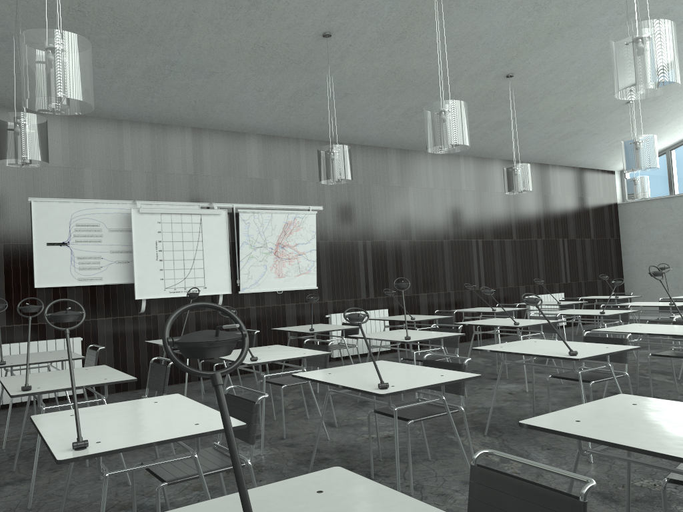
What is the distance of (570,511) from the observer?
4.77 feet

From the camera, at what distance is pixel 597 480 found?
133 inches

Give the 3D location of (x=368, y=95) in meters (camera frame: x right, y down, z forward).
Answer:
(0.36, -2.13, 7.82)

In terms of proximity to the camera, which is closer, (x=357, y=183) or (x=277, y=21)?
(x=277, y=21)

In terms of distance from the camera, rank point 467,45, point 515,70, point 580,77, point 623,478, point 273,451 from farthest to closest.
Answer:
point 580,77 → point 515,70 → point 467,45 → point 273,451 → point 623,478

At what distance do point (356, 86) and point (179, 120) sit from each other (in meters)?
2.28

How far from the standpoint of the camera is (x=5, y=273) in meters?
6.32

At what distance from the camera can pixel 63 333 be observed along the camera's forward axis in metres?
6.61

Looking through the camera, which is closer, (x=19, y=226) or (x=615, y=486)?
(x=615, y=486)

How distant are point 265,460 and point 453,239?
6700 mm

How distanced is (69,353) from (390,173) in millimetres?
7564

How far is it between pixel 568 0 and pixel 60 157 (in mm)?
6087

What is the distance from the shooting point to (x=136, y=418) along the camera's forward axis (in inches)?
103

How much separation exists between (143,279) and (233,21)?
10.0ft

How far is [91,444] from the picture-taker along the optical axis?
221 centimetres

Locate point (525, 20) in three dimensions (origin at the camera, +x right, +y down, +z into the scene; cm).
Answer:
(218, -279, 700)

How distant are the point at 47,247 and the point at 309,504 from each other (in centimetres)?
597

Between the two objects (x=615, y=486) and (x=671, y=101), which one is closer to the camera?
(x=615, y=486)

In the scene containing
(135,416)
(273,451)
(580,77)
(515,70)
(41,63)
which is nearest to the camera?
(135,416)

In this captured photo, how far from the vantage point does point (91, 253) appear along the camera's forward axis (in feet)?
22.2

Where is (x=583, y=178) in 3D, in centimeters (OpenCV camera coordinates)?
(506, -162, 1234)

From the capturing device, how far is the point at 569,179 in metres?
12.1

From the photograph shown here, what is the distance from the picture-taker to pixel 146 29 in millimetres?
5812
